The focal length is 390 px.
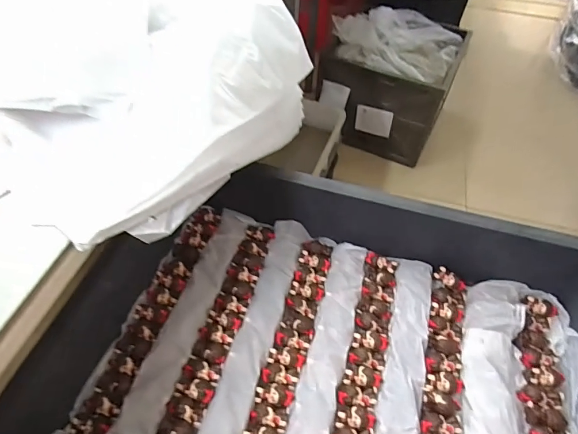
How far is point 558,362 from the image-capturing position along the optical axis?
493 millimetres

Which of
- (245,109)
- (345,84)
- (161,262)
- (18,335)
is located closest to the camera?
(18,335)

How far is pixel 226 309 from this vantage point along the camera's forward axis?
500mm

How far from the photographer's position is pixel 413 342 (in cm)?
47.7

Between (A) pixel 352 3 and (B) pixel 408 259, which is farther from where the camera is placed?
(A) pixel 352 3

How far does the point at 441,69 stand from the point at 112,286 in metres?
1.229

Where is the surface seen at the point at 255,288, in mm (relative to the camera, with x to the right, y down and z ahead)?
(-46, 97, 529)

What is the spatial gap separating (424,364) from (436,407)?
0.048 m

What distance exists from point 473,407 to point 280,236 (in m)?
0.321

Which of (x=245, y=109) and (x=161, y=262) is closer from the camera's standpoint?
(x=245, y=109)

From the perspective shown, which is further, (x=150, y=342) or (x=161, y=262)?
(x=161, y=262)

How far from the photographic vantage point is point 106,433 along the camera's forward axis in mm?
398

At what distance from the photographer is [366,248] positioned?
572 mm

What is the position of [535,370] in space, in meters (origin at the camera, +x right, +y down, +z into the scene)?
(0.299, 0.187, 0.469)

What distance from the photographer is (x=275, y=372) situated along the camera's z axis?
18.00 inches

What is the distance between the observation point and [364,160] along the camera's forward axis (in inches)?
54.63

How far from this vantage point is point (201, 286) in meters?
0.510

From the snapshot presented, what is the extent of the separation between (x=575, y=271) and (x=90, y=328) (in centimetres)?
59.3

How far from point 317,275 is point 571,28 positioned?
81.54 inches

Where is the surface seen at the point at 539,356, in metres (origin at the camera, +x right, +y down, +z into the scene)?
(0.313, 0.175, 0.485)

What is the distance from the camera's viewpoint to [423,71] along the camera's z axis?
1.263 metres

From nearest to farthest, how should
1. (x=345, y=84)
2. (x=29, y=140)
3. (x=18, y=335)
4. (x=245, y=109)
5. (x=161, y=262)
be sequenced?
(x=18, y=335), (x=29, y=140), (x=245, y=109), (x=161, y=262), (x=345, y=84)
